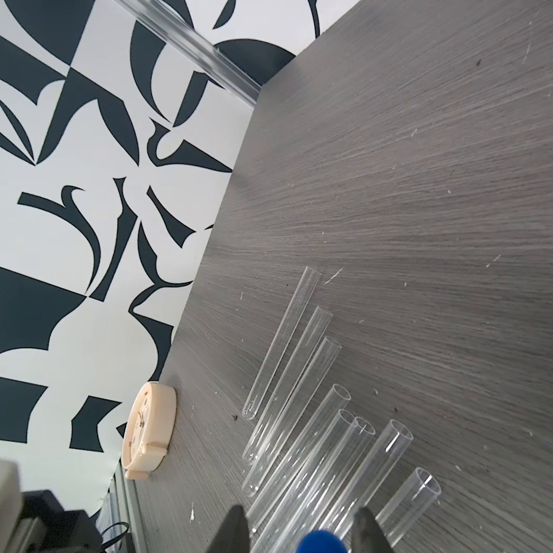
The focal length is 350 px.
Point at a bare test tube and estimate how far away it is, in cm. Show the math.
Position in the image: (309, 280)
Opposite edges: (245, 418), (314, 269)
Size in the image = √((314 - 245)² + (418 - 269)²) = 164 px
Physical size ≈ 16.1 cm
Distance from the camera = focal length × physical size / size in the image = 350 × 16.1 / 164 = 34.4 cm
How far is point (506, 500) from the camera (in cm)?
15.9
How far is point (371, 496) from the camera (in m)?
0.220
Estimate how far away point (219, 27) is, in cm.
61.8
